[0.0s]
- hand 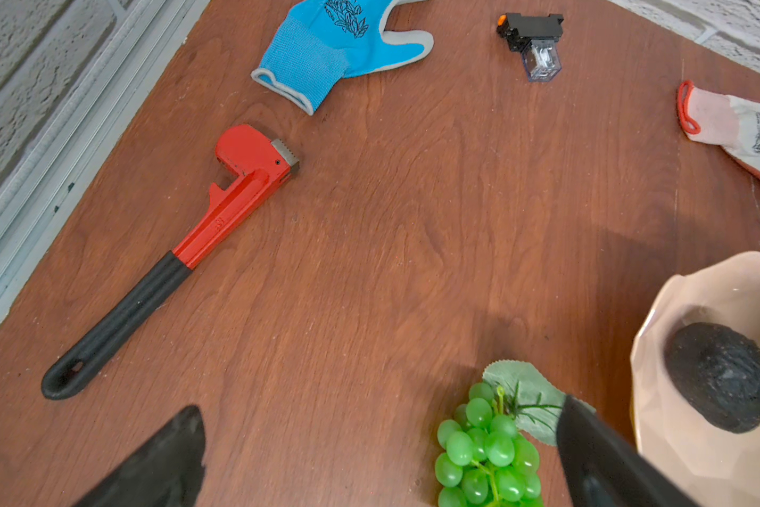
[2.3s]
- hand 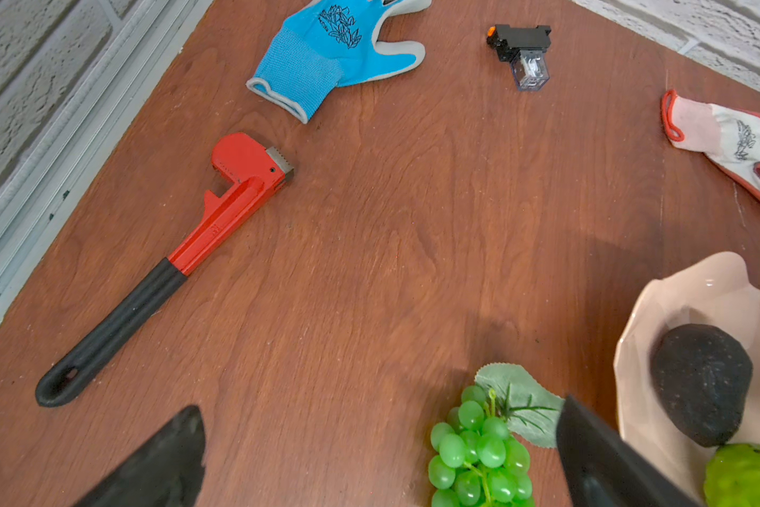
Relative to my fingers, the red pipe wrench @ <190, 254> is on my left.
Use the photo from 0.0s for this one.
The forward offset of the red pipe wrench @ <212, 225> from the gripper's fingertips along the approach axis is 18.2 cm.
